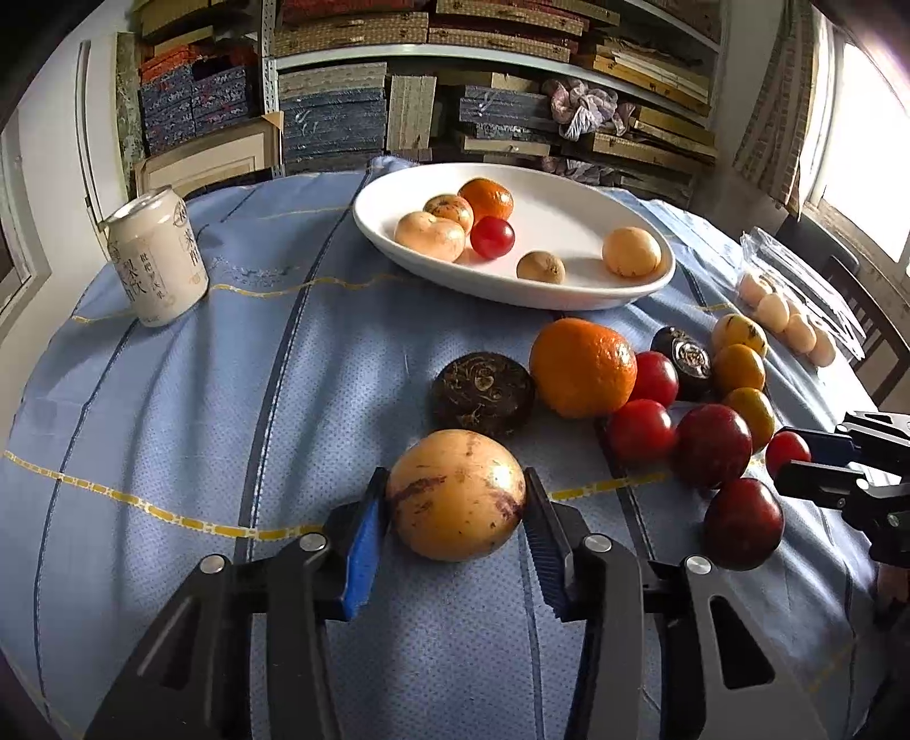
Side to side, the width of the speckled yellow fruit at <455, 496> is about 4.2 cm.
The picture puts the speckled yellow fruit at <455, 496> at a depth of 9.5 cm.
